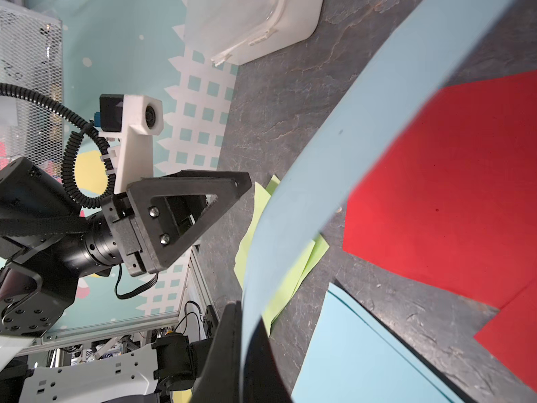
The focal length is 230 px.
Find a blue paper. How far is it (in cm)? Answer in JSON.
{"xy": [359, 366], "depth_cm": 23.6}
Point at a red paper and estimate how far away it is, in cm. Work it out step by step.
Position in the image: (458, 208)
Edge pixels: (455, 86), (455, 292)
Size in the image = 292 - 86 = 206 px
Actual size ≈ 15.1 cm
Depth = focal length × actual size / size in the image = 230 × 15.1 / 206 = 16.9 cm
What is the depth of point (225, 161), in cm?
57.4
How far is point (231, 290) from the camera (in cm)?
49.8
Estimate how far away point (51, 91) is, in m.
0.356
